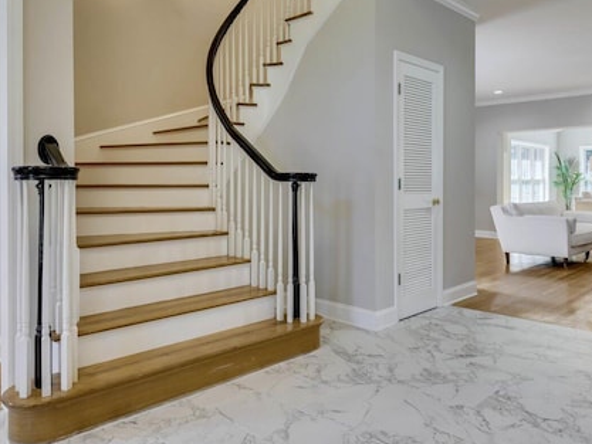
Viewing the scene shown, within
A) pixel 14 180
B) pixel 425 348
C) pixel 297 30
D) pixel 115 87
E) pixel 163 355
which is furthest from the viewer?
pixel 115 87

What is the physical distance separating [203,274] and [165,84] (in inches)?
115

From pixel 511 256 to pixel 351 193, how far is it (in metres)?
4.58

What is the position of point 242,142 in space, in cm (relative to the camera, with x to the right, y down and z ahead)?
(-36, -54, 336)

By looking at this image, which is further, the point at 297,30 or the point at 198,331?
the point at 297,30

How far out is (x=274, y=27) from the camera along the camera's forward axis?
4.32 meters

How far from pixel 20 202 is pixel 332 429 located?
5.50 ft

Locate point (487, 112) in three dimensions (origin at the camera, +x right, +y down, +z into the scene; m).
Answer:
(3.74, -2.13, 9.57)

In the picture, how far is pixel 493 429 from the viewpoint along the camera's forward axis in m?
2.22

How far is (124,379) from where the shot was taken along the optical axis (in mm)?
2319

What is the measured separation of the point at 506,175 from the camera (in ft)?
31.4

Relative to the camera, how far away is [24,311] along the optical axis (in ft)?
7.19

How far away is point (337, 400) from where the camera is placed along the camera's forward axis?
2.52 m

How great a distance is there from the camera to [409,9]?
12.6 ft

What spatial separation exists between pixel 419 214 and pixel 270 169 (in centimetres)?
151

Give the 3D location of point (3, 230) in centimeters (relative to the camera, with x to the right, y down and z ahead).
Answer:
(-133, 4, 231)

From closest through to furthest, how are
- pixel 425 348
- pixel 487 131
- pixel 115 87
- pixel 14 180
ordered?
pixel 14 180
pixel 425 348
pixel 115 87
pixel 487 131

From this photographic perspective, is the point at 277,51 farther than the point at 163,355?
Yes

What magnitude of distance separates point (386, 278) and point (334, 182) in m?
0.83

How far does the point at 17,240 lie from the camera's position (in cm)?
224

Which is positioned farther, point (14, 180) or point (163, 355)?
point (163, 355)

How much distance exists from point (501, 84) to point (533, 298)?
4.46m

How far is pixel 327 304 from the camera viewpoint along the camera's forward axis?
3.95 m
